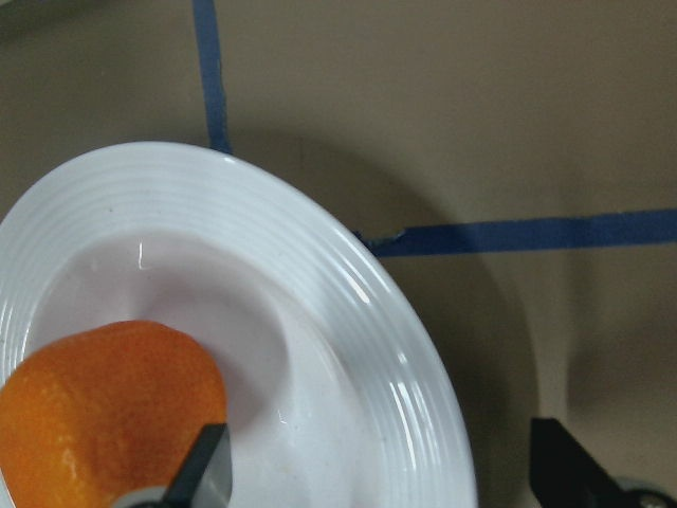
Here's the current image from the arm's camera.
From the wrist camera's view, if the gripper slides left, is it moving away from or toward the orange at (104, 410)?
Toward
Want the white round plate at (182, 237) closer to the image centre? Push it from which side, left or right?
Left
